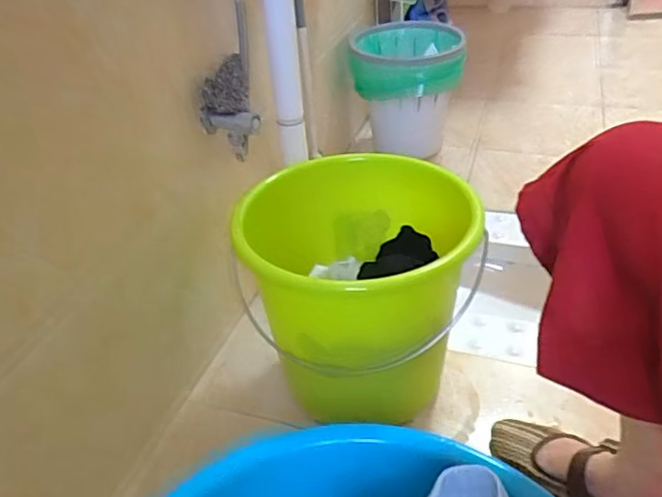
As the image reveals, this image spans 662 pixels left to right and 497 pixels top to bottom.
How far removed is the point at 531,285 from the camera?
3.913 ft

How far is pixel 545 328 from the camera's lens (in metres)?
0.54

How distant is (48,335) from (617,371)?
0.56 m

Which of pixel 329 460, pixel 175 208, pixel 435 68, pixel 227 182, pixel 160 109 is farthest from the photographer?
pixel 435 68

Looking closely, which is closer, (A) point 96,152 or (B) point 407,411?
(A) point 96,152

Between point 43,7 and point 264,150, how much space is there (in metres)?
0.48

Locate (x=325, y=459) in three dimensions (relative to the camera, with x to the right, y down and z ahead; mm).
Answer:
(-5, 225, 620)

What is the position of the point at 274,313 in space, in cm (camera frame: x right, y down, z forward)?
(-6.5, 7.5, 67.8)

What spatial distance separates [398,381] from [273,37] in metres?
0.56

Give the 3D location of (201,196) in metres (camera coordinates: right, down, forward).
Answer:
(-0.197, -0.078, 0.885)

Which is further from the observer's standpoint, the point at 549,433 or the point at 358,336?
the point at 549,433

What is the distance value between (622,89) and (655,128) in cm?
140.1

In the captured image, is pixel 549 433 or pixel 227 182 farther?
pixel 227 182

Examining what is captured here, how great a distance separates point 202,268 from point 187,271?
5.0 centimetres

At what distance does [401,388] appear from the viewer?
2.473ft

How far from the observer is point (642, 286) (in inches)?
18.65

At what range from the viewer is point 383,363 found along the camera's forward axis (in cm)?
69.8

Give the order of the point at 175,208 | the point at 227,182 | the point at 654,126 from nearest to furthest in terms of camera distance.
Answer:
the point at 654,126
the point at 175,208
the point at 227,182

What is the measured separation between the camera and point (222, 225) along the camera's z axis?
3.100 ft

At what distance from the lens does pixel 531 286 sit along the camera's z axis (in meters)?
1.20

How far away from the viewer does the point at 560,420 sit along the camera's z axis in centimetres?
82.5

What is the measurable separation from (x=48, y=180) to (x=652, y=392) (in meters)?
0.61

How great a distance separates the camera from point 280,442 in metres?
0.61
